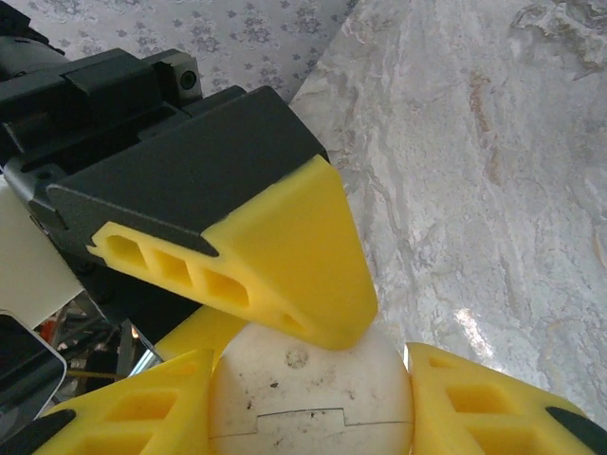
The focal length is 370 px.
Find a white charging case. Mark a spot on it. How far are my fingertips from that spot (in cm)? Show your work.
Where the fingertips would meet: at (308, 368), depth ≈ 9.3 cm
White charging case: at (308, 397), depth ≈ 7.4 cm
Ahead = object depth − fingertip depth = 7.4 − 9.3 = -1.9 cm
Right of the fingertips ≈ 0.0 cm
Down from the fingertips ≈ -0.1 cm
Total distance = √(ahead² + right² + down²) = √((-1.9)² + 0.0² + (-0.1)²) = 1.9 cm
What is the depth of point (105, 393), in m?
0.069
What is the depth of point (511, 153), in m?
0.291
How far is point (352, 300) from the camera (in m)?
0.072
